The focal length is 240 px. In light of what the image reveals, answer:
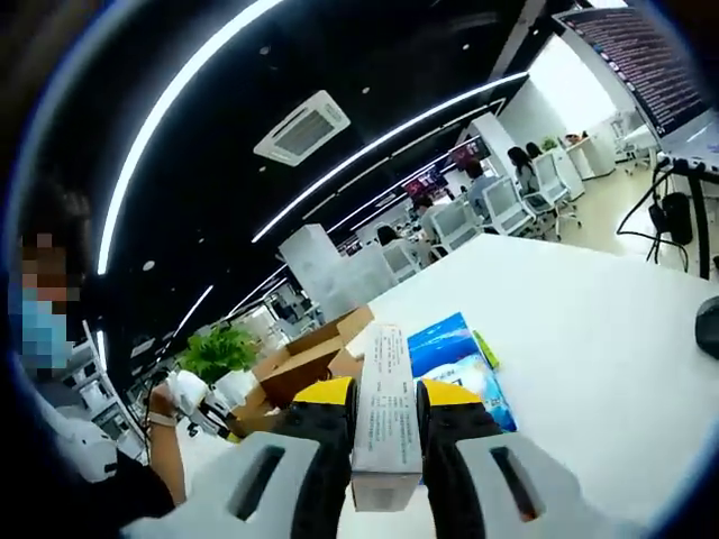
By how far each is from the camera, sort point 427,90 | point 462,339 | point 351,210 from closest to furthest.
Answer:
point 462,339
point 427,90
point 351,210

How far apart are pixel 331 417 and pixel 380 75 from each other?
3067mm

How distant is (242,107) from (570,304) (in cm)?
250.5

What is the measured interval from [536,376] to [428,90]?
381.0cm

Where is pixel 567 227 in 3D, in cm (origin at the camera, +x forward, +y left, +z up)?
(203.6, -222.4, 54.2)

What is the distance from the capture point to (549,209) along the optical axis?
2.038 meters

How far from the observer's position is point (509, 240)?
657mm

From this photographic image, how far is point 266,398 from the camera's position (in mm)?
477

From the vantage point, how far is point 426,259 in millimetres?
2861

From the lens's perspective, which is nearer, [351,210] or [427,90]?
[427,90]

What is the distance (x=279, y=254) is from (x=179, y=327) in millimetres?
3008

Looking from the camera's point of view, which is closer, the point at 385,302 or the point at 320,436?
the point at 320,436

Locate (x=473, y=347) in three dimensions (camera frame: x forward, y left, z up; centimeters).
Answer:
(23.1, -10.5, -7.9)

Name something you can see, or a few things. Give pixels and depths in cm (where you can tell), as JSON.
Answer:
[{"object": "shoe box", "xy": [300, 366], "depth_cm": 43.5}, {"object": "blue packet", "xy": [458, 357], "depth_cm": 23.1}, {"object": "white printed carton", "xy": [384, 416]}]

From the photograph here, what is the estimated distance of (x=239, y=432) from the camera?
1.049ft

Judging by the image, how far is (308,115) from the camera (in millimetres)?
1972

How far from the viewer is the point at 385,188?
15.319ft

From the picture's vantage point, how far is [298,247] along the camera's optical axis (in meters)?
4.678
